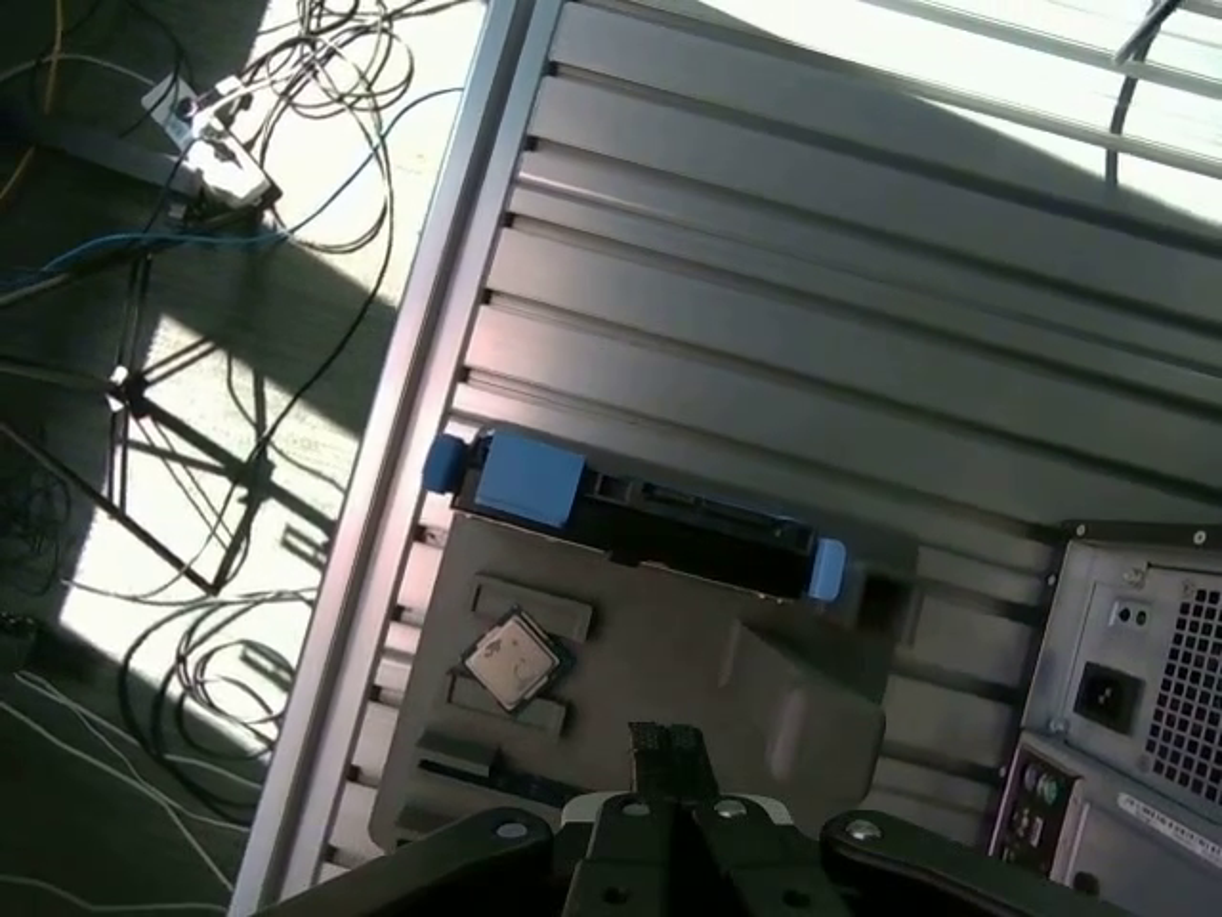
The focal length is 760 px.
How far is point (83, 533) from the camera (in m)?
1.196
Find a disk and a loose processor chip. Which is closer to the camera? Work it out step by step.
Disk: at (640, 522), depth ≈ 21.0 cm
Loose processor chip: at (512, 661), depth ≈ 34.2 cm
Comparison: 21.0 < 34.2
Closer: disk
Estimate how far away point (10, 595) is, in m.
1.194
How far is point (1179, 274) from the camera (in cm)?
37.0
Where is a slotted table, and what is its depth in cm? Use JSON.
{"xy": [860, 251], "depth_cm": 37.0}
